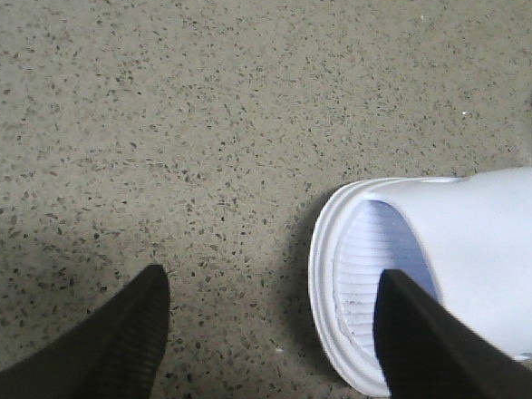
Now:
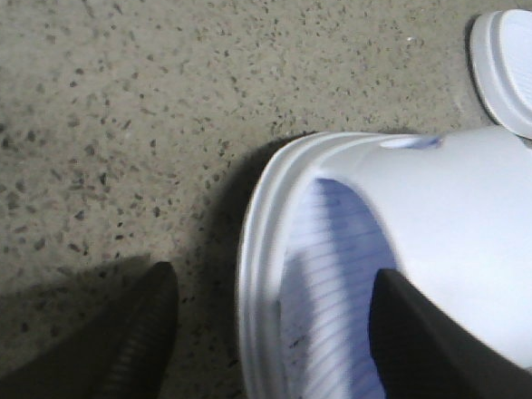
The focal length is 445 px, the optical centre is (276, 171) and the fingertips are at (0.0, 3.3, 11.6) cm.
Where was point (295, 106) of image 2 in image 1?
[360, 162]
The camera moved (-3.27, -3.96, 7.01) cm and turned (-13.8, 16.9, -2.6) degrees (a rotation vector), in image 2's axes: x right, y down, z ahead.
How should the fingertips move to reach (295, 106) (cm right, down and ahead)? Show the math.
In image 1: (360, 162)
Lens distortion: small
Without the rotation = (360, 162) rotated by (13.8, -16.9, 2.6) degrees = (230, 53)
Parallax in x = 230 − 295 = -65 px
Pixels from centre = 230 − 276 = -46 px
Depth = (focal length × move right − pixels from centre × move ahead) ÷ parallax = (445 × (-3.27) − (-46) × 7.01) ÷ (-65) = (-1455.15 − (-322.46)) ÷ (-65) = -1132.69 ÷ (-65) = 17.4 cm
Right of the camera = (x − centre x) × depth ÷ focal length = (295 − 276) × 17.4 ÷ 445 = 0.7 cm
Down from the camera = (y − centre y) × depth ÷ focal length = (106 − 171) × 17.4 ÷ 445 = -2.5 cm
From the fingertips = (right, down, depth) − fingertips = (0.7, -2.5, 17.4) − (0.0, 3.3, 11.6) = (0.7, -5.8, 5.8) cm
If I closed now, would that point be between the fingertips? no
